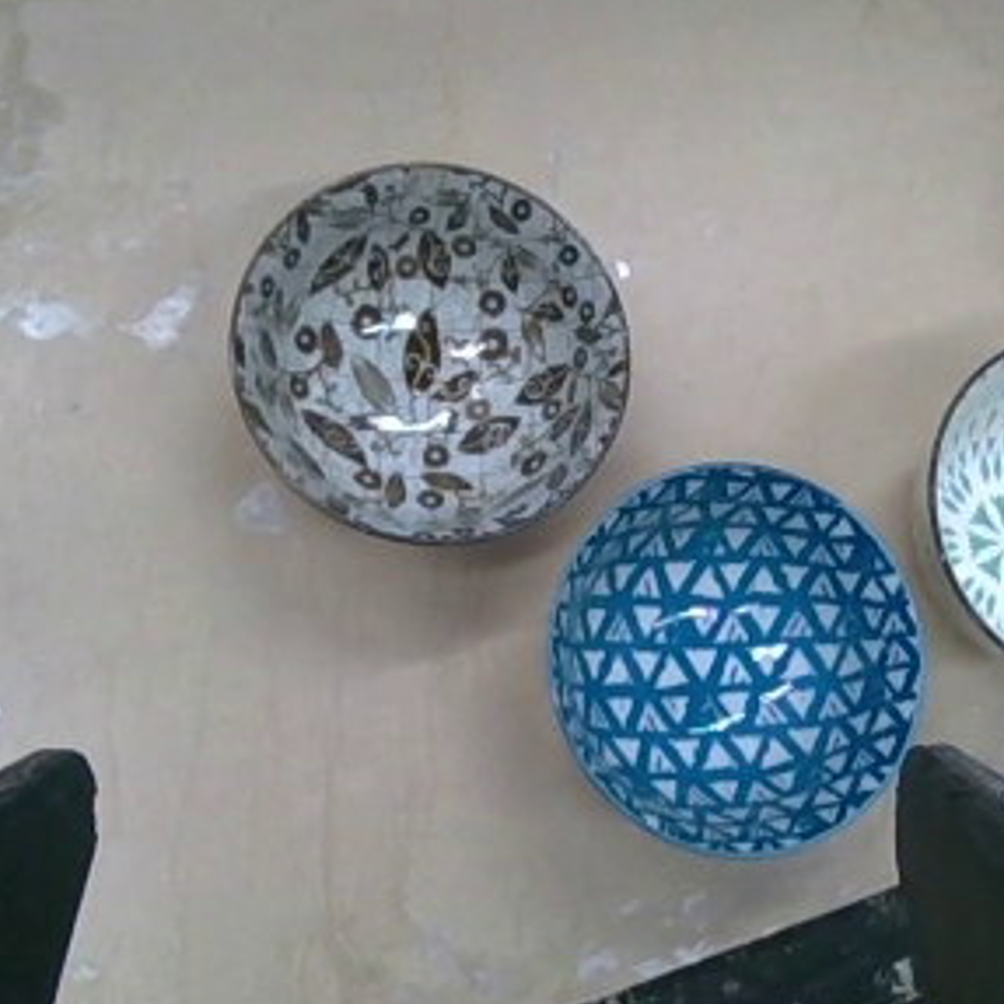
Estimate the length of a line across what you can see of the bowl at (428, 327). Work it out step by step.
True size ≈ 11.6 cm
Edges: (232, 353), (627, 353)
Size in the image = 627 − 232 = 395 px
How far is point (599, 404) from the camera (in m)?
0.41
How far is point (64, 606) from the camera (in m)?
0.42
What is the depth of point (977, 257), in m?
0.51
